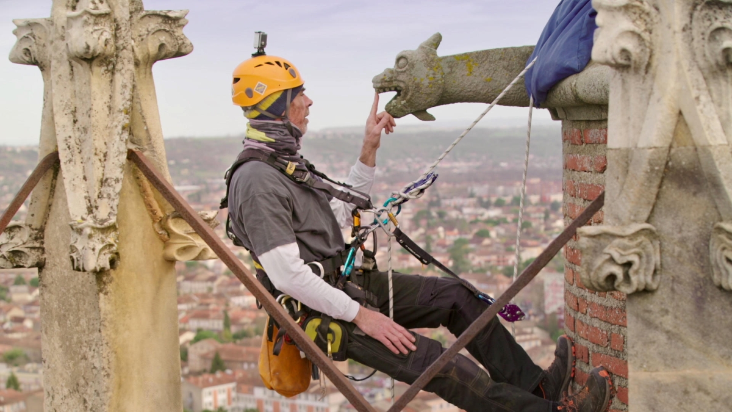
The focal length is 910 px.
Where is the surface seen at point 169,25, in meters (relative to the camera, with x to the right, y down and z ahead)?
(-0.87, -0.79, 4.02)

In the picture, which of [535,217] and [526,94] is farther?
[535,217]

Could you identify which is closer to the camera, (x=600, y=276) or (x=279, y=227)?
(x=600, y=276)

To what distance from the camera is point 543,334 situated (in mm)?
40625

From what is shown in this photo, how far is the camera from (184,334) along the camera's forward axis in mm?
53562

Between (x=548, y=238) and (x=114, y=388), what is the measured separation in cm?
5477

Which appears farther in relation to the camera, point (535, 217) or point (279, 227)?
point (535, 217)

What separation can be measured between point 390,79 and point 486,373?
2.30 meters

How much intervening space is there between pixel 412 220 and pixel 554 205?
10062mm

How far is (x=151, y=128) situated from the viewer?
407 cm

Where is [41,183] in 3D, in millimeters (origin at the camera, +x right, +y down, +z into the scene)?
(-1415, -99, 3982)

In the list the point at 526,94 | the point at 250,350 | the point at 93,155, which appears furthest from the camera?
the point at 250,350

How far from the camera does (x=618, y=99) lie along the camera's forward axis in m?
2.76

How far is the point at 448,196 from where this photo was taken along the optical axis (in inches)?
2810

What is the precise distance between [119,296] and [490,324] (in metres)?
1.73

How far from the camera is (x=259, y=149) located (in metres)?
4.26

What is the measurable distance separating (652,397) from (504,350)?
1632 mm

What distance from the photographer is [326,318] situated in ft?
13.6

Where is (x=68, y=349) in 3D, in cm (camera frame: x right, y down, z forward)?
(-129, 62, 397)

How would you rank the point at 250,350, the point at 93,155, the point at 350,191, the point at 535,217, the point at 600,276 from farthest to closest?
the point at 535,217
the point at 250,350
the point at 350,191
the point at 93,155
the point at 600,276

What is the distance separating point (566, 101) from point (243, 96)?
1.71 m

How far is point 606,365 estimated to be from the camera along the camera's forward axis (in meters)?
4.99

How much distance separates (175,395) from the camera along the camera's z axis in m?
4.30
